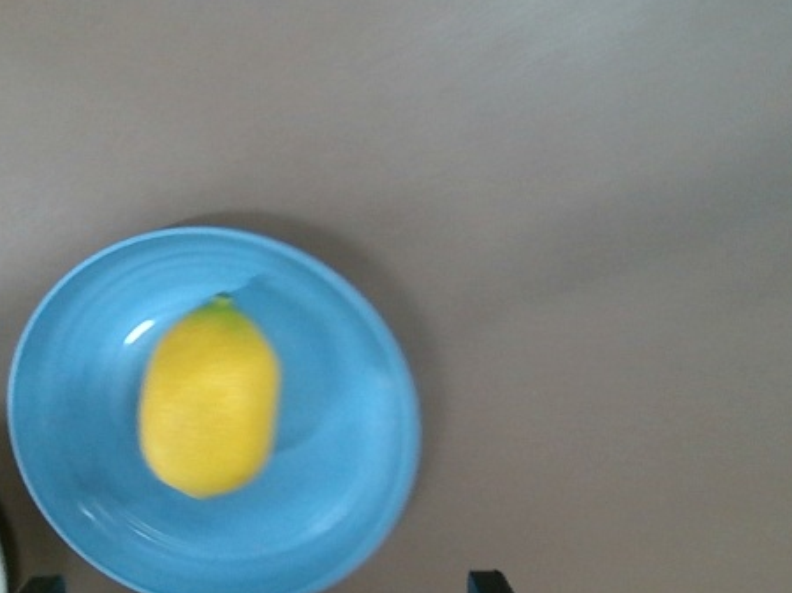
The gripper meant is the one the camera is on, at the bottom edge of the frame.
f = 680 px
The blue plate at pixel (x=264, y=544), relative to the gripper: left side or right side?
left
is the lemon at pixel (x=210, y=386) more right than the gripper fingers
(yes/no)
no
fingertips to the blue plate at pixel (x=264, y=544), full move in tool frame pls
1.4 centimeters left, 7.5 centimeters down, 19.3 centimeters forward
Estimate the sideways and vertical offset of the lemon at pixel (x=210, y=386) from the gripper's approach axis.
3.3 centimeters left, 2.2 centimeters up
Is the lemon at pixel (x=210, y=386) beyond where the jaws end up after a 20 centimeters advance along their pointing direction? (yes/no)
no
